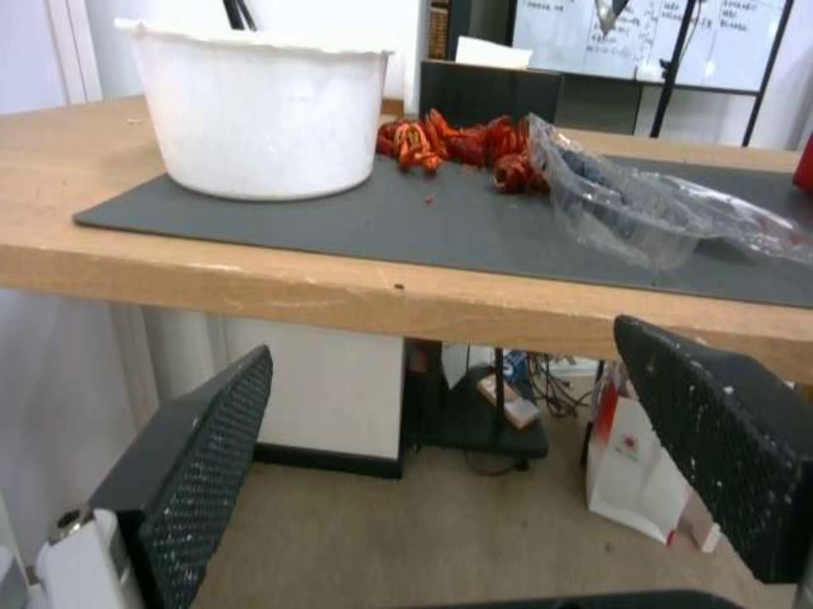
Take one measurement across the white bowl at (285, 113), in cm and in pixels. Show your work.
Physical size ≈ 18.6 cm
Endpoints: (147, 105), (379, 120)
Size in pixels = sqrt((379 - 147)^2 + (120 - 105)^2) = 232 px
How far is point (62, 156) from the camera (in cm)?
40.3
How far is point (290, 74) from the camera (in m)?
0.286
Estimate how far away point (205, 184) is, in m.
0.322
